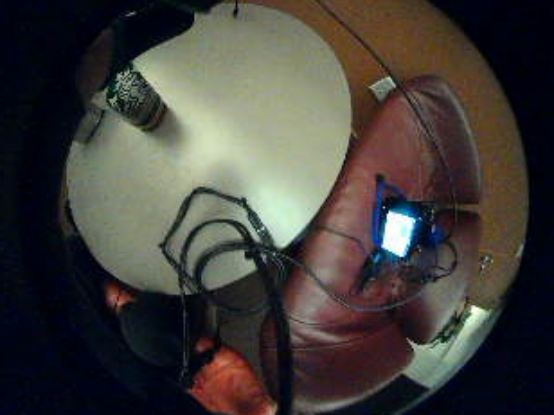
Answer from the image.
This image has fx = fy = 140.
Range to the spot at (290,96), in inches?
8.1 in

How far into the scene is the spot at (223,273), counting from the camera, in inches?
8.8 in

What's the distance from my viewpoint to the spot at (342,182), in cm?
25.7 cm

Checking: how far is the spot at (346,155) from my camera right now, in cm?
27.2 cm

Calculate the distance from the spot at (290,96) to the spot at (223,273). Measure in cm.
35.3 cm

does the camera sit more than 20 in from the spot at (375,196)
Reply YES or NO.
NO

